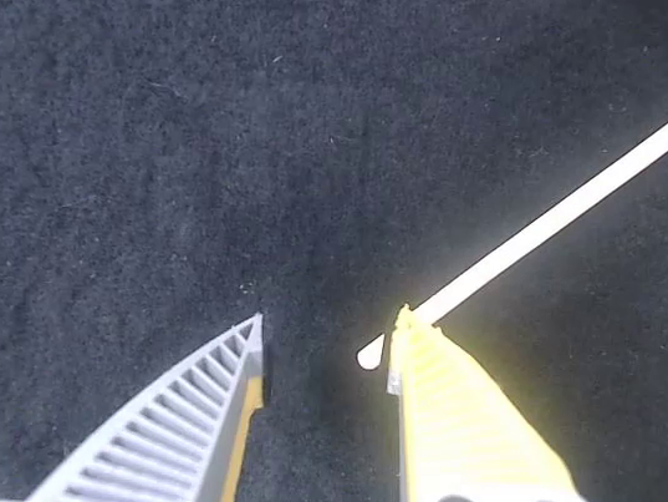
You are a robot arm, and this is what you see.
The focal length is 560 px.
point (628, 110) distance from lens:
15.4 cm.
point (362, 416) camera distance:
14.8 cm.
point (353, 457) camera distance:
14.7 cm.
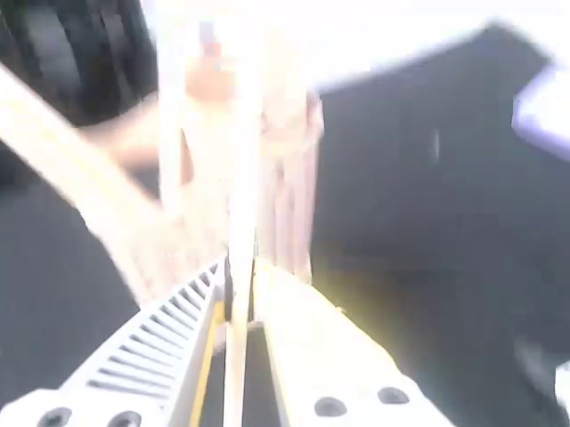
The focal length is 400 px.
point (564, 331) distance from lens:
34.8 cm.
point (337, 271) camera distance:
39.8 cm.
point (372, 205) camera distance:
45.9 cm.
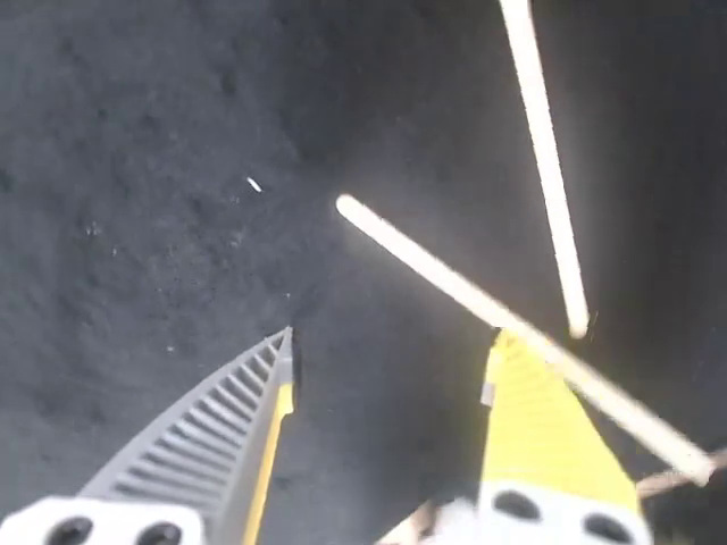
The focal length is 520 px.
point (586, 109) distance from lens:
15.1 cm.
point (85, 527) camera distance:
6.8 cm.
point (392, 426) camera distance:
19.8 cm.
